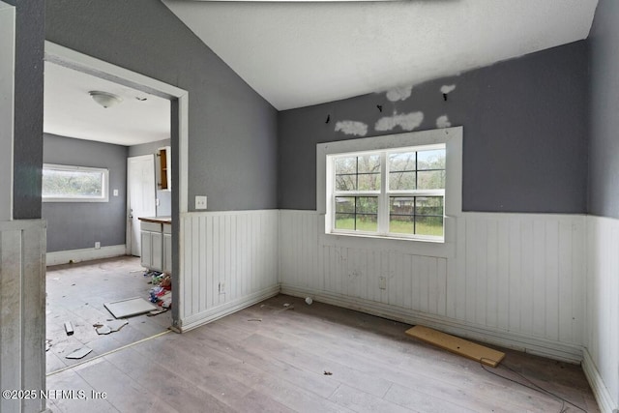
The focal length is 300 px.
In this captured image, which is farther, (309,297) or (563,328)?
(309,297)

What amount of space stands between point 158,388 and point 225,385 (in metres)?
0.45

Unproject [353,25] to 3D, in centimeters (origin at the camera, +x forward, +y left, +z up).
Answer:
(255, -37, 153)

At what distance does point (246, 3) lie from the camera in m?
2.53

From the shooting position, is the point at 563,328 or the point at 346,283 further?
the point at 346,283

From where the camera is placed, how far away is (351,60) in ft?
9.56

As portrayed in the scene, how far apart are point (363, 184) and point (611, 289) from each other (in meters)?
2.24

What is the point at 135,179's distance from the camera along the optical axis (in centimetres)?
634

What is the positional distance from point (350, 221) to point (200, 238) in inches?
67.3

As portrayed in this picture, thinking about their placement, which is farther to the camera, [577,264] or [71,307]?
[71,307]

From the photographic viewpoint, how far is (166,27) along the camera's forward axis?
270cm

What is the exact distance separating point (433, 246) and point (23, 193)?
2958 millimetres

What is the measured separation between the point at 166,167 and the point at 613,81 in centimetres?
566

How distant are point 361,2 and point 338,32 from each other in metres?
0.32

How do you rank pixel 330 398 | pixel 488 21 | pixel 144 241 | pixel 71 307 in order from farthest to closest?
pixel 144 241
pixel 71 307
pixel 488 21
pixel 330 398

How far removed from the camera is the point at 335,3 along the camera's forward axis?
7.94ft

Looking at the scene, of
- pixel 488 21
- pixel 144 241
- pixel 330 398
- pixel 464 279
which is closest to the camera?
pixel 330 398

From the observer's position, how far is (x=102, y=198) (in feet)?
20.1

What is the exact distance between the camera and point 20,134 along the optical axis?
1103 millimetres

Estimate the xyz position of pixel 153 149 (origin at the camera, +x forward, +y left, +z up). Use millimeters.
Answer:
(6012, 3118, 1139)

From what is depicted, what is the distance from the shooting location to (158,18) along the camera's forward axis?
2.63 meters

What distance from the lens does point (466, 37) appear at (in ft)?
8.07

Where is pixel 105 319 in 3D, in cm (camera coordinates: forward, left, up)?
(310, 210, -117)
